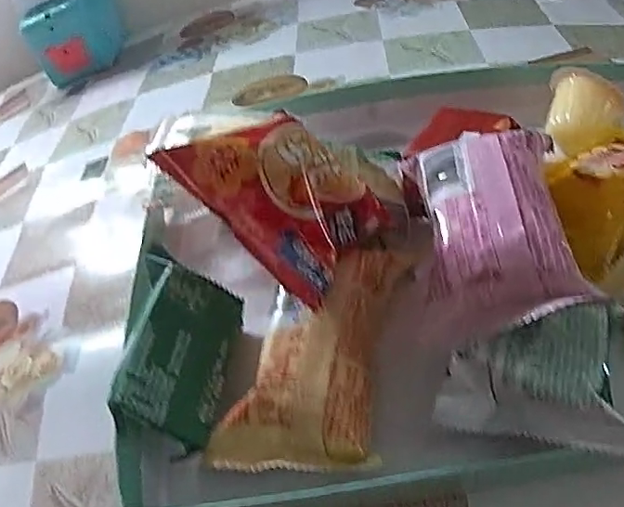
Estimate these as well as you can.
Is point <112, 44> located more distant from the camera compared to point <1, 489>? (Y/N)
Y
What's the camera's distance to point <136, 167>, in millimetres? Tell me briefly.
Looks like 369 mm.
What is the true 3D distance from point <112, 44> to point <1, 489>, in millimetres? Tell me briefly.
Close to 417 mm.
